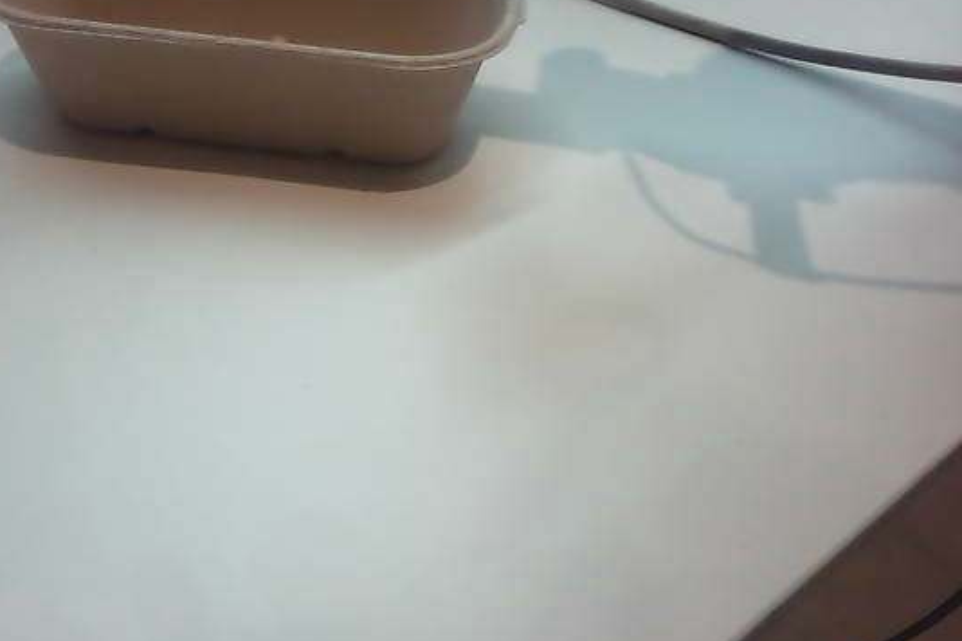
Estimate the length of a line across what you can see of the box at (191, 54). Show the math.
Real size ≈ 15.8 cm
Endpoints: (22, 54), (498, 54)
Size in pixels = 498 − 22 = 476 px
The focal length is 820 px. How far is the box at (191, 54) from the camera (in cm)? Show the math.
Distance from the camera = focal length × real size ÷ size in pixels = 820 × 15.8 ÷ 476 = 27.2 cm
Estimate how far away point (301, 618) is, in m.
0.184
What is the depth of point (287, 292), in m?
0.255
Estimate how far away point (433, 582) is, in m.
0.192
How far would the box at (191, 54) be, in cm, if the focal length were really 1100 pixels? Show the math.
Distance from the camera = focal length × real size ÷ size in pixels = 1100 × 15.8 ÷ 476 = 36.5 cm
